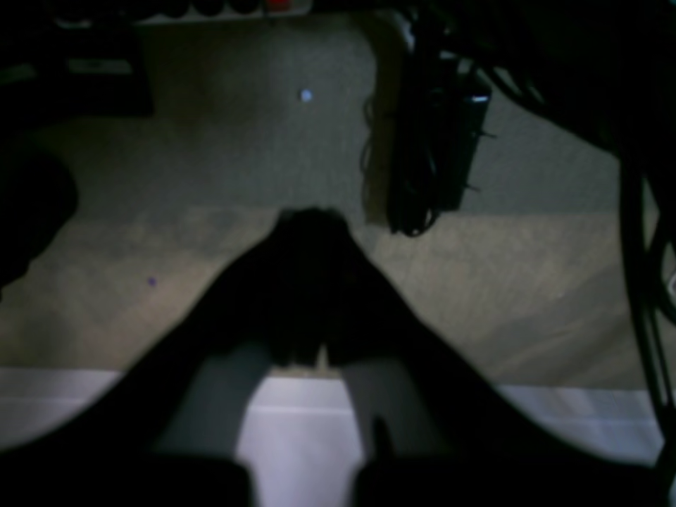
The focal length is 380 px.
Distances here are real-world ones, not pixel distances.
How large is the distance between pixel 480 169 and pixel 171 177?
0.290m

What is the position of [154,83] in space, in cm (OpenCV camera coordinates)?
(-15.0, -13.9, 29.9)

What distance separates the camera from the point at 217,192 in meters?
0.368

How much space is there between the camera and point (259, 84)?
12.02 inches

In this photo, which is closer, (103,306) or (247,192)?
(247,192)

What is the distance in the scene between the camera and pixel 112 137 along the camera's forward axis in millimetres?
327

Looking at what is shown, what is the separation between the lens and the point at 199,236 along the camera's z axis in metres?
0.401

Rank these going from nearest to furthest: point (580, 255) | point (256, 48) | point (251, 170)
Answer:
point (256, 48) < point (251, 170) < point (580, 255)

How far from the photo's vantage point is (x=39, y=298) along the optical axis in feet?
1.517

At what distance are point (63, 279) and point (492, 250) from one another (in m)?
0.503

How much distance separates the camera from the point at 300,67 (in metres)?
0.299

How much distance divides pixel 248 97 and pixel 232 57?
32mm

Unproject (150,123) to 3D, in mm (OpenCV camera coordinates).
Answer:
(-165, -114, 321)

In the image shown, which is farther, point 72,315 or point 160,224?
point 72,315

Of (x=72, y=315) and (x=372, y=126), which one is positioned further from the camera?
(x=72, y=315)

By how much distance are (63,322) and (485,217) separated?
0.552 m

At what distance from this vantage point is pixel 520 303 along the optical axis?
1.565ft

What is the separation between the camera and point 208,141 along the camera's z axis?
334mm

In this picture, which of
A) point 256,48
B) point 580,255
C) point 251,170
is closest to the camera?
point 256,48

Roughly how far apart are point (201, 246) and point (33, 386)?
366 mm

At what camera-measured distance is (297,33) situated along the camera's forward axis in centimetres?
28.3

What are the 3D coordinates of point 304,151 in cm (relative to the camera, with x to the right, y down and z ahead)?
(-3.1, -9.2, 34.4)

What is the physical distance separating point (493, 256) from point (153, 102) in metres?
0.369
